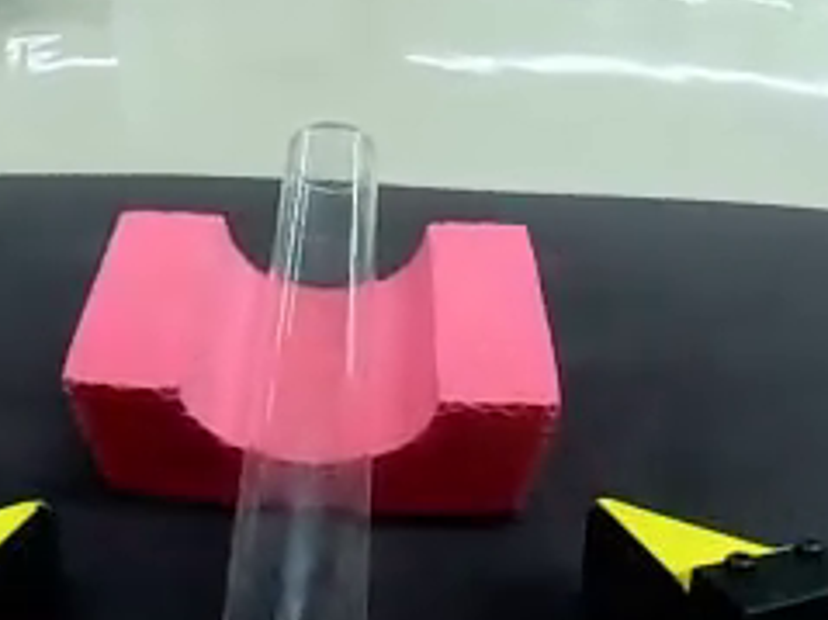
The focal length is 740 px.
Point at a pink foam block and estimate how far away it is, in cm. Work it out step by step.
Location: (452, 417)
Opposite edges: (71, 355), (556, 374)
Size in pixels = sqrt((556 - 71)^2 + (374 - 355)^2) = 485 px
Real size: about 7.9 cm
Depth = focal length * real size / size in pixels = 740 * 7.9 / 485 = 12.1 cm
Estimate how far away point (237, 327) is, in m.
0.127
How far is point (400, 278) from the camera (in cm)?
14.0
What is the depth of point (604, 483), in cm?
13.7
